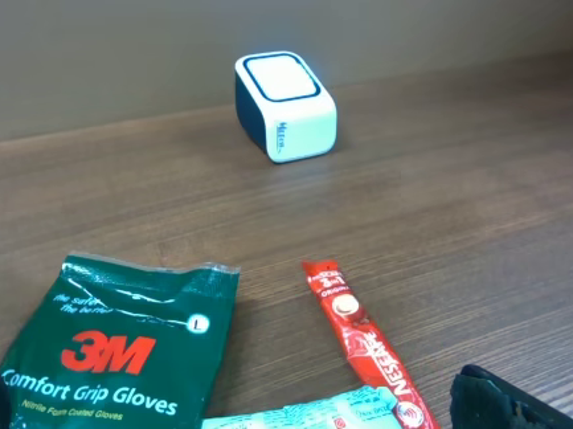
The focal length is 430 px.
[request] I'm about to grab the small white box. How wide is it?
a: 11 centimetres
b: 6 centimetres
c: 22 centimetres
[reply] a: 11 centimetres
